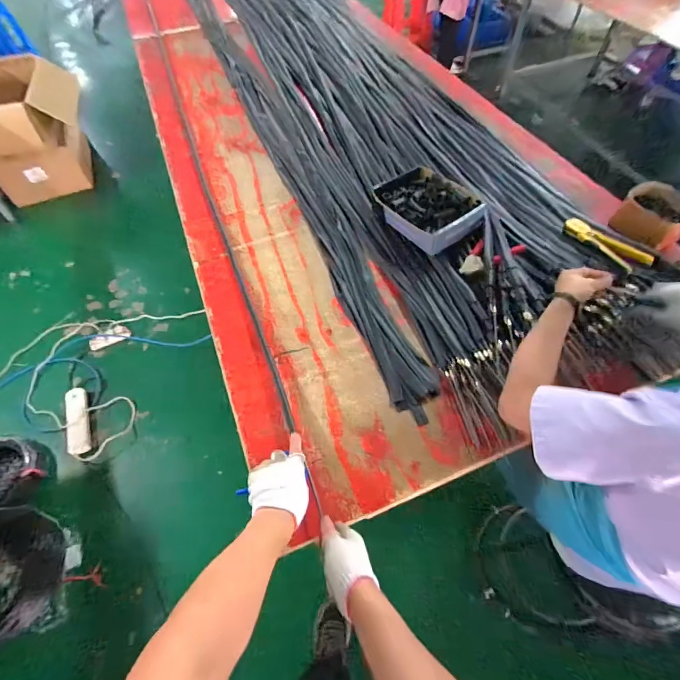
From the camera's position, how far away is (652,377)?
0.78 metres

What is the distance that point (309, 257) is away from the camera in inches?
40.24

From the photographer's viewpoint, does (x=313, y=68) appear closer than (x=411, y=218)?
No

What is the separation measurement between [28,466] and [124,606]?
0.62 m

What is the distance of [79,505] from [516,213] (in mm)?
1759

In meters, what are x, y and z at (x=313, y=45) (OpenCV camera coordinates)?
(-0.122, -1.341, 1.709)

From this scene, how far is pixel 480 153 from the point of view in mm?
1283

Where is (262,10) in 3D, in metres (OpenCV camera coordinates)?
(-0.410, -1.738, 1.981)

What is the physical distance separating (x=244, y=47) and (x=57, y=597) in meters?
2.33

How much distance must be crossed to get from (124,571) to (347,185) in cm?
146.4

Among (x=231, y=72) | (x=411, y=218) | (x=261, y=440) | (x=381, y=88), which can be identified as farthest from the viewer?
(x=231, y=72)

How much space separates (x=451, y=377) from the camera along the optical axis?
2.608 ft

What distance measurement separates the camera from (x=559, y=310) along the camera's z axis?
27.73 inches

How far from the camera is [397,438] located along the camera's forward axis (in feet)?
2.47

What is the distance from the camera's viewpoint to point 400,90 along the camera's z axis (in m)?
1.47

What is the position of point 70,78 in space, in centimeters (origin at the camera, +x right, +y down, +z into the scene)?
(-152.5, -147.8, 211.8)

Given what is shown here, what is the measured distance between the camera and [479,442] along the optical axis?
73.6cm

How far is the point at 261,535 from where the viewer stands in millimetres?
516

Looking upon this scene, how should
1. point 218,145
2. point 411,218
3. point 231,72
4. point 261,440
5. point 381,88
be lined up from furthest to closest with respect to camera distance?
point 231,72 > point 381,88 > point 218,145 > point 411,218 > point 261,440

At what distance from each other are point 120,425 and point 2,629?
2.218 feet

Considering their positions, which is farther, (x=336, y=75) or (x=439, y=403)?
(x=336, y=75)

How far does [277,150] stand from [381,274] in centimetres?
66.8

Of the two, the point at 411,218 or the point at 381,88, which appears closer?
the point at 411,218
